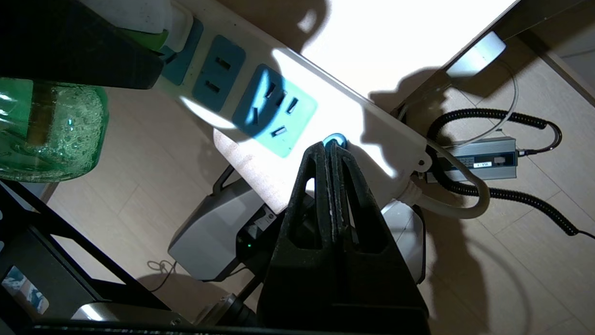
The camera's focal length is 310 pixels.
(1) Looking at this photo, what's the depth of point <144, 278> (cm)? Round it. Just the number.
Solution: 123
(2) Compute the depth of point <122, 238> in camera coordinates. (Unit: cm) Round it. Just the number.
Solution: 121
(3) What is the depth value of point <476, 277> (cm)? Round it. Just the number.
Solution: 89
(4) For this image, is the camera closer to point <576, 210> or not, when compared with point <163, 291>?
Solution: Yes.
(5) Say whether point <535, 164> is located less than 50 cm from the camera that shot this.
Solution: No.
